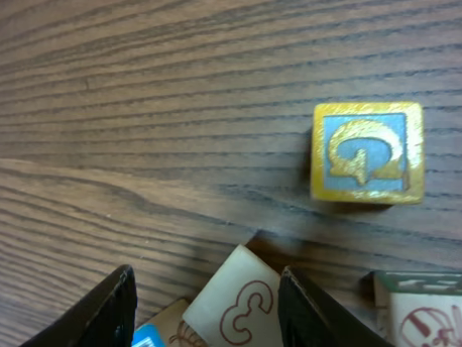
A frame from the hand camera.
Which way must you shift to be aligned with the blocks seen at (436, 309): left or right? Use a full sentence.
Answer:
The lateral correction needed for the blocks seen at (436, 309) is to the right.
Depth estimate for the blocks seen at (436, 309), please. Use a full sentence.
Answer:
The z-distance from the camera to the blocks seen at (436, 309) is 85 mm.
